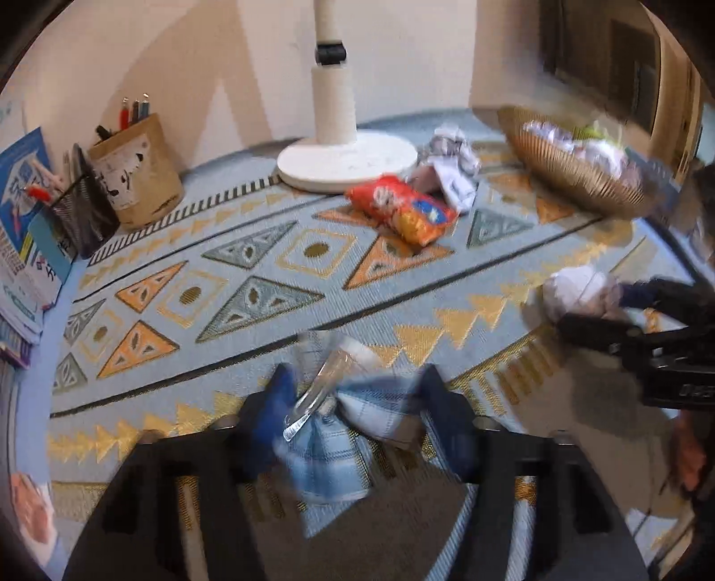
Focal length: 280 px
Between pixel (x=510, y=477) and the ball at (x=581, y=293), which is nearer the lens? Pixel (x=510, y=477).
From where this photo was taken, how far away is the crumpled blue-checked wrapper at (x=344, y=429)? 116 millimeters.
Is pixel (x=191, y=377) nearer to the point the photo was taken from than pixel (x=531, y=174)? Yes.
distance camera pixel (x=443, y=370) 133 millimeters.
